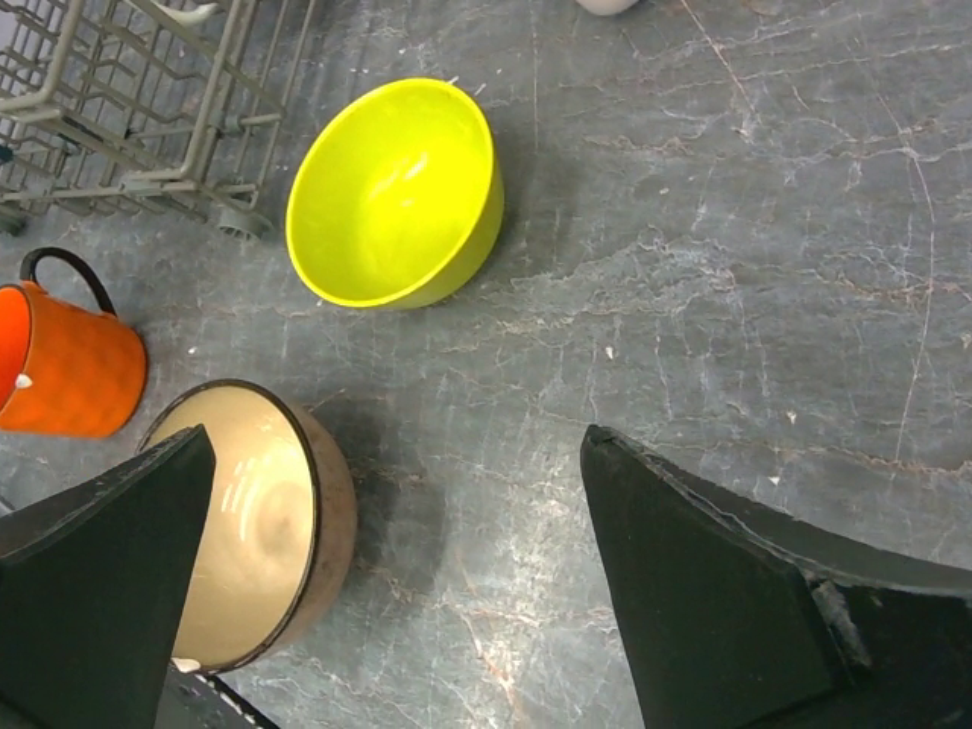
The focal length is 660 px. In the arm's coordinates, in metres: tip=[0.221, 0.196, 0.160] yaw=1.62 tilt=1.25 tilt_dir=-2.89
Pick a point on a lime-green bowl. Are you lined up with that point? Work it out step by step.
Lime-green bowl: at (394, 213)
Where the gripper would land if lowered straight down: (589, 498)
Gap right in the picture ≈ -0.088 m
Gap up in the picture ≈ 0.153 m
Picture right, in the arm's axes = (cos(yaw), sin(yaw)) = (cos(1.62), sin(1.62)) = (-0.049, 0.999)
Picture up, in the arm's axes = (-sin(yaw), cos(yaw)) = (-0.999, -0.049)
Move = gap right * picture right + gap up * picture up = -0.088 * (-0.049, 0.999) + 0.153 * (-0.999, -0.049) = (-0.149, -0.095) m
Target = tip + move = (0.221, 0.196) + (-0.149, -0.095) = (0.072, 0.101) m
Distance to move = sqrt((-0.149)^2 + (-0.095)^2) = 0.177 m
Lined up (within 0.02 m)? 0.177 >= 0.02, so no
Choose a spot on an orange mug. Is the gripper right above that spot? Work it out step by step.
Orange mug: at (49, 363)
Where the gripper would land if lowered straight down: (589, 498)
Gap right in the picture ≈ -0.287 m
Gap up in the picture ≈ 0.086 m
Picture right, in the arm's axes = (cos(yaw), sin(yaw)) = (cos(1.62), sin(1.62)) = (-0.049, 0.999)
Picture up, in the arm's axes = (-sin(yaw), cos(yaw)) = (-0.999, -0.049)
Move = gap right * picture right + gap up * picture up = -0.287 * (-0.049, 0.999) + 0.086 * (-0.999, -0.049) = (-0.072, -0.291) m
Target = tip + move = (0.221, 0.196) + (-0.072, -0.291) = (0.149, -0.095) m
Distance to move = sqrt((-0.072)^2 + (-0.291)^2) = 0.300 m
Lined up (within 0.02 m)? 0.300 >= 0.02, so no
